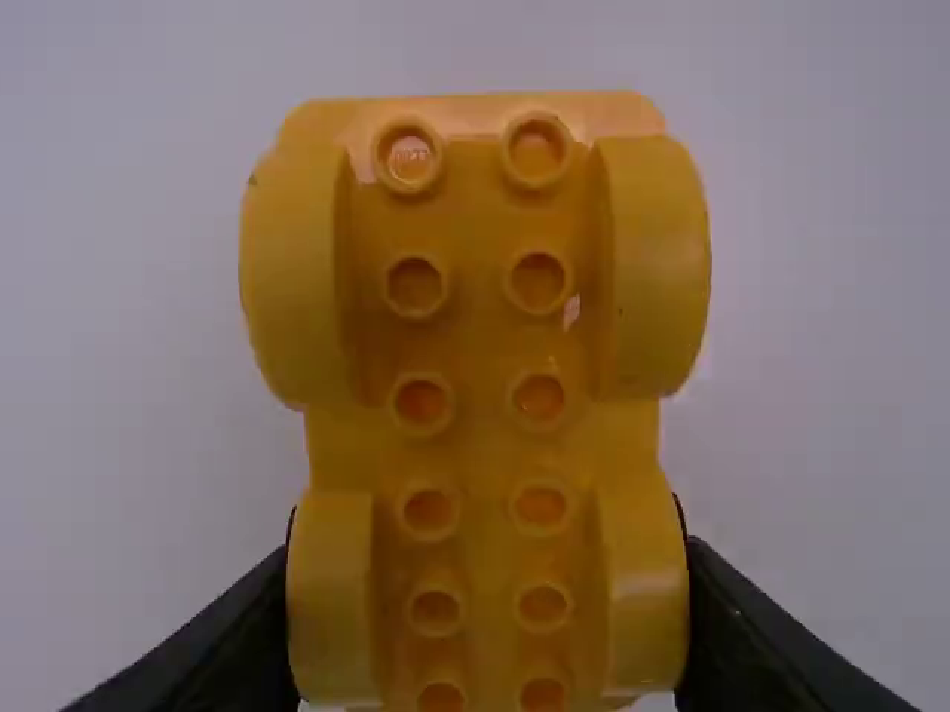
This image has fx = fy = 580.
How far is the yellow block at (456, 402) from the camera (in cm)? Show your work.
Physical size ≈ 5.2 cm
Opposite edges: (285, 402), (658, 402)
Size in pixels = 658 - 285 = 373 px
Depth = focal length * physical size / size in pixels = 580 * 5.2 / 373 = 8.1 cm
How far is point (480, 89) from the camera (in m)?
0.15
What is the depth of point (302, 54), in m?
0.15
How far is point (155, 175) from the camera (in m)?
0.16
